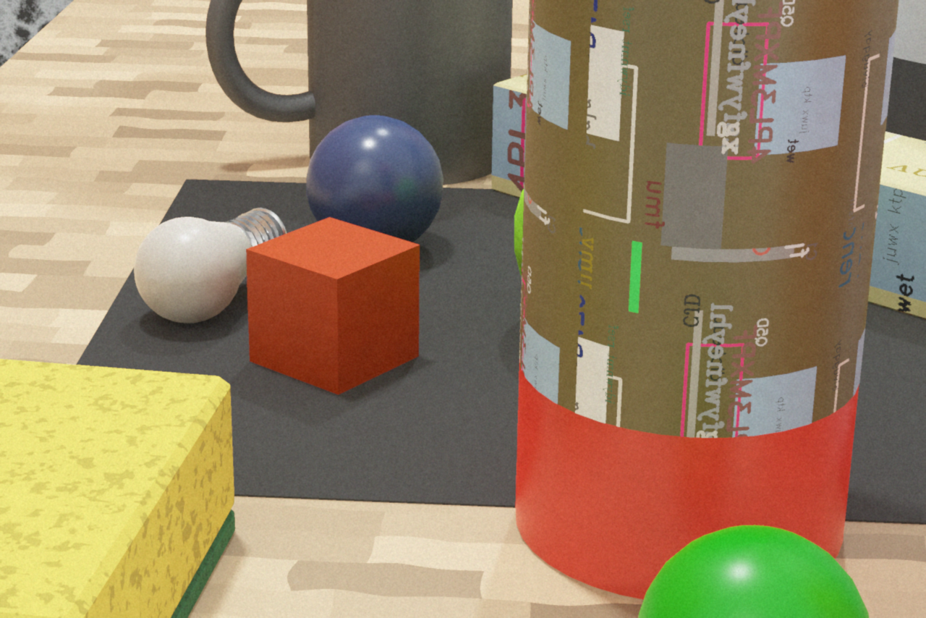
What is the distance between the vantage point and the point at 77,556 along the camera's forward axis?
354 mm

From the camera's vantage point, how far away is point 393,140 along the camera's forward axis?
0.584m

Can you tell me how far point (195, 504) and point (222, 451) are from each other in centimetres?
2.1

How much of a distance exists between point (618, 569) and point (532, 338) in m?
0.053

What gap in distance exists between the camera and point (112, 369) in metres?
0.430

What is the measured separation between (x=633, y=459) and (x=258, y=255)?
0.148 meters

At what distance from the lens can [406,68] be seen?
0.650 meters

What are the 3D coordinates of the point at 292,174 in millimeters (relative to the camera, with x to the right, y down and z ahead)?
(-60, -47, 677)

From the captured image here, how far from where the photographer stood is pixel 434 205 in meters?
0.593

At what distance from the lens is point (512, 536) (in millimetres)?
442

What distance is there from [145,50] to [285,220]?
22.4 centimetres

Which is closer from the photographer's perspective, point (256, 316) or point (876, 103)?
point (876, 103)

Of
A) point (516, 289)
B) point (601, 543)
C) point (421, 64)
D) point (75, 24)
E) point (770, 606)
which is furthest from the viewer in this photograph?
point (75, 24)

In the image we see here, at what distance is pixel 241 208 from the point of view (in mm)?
643

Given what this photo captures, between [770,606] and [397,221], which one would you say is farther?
[397,221]

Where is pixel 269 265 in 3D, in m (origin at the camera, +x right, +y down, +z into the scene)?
(-0.051, -0.012, 0.512)

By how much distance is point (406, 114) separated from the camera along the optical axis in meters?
0.656
